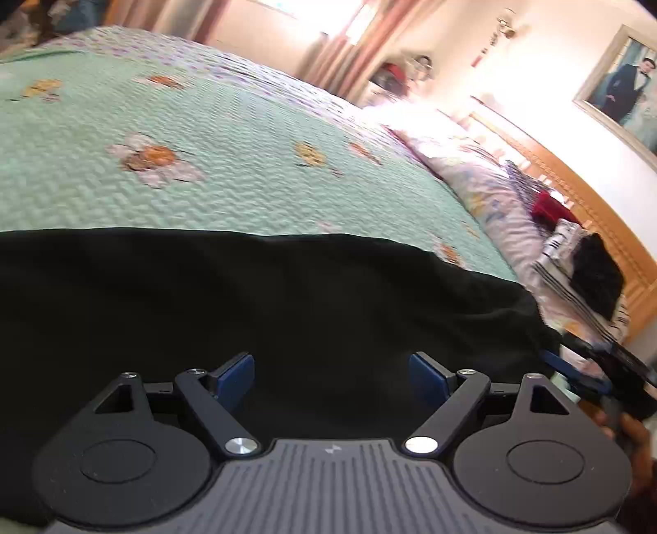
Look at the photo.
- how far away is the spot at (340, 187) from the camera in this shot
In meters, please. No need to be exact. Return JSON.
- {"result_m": 0.51}
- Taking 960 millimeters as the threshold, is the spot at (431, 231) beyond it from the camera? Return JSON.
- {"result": false}
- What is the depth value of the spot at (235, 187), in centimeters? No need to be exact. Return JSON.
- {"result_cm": 34}
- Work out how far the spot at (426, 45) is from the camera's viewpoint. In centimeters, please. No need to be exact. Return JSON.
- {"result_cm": 199}
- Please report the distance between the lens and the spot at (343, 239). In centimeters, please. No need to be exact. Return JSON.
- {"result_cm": 34}
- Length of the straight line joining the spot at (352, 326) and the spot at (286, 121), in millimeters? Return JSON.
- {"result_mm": 560}
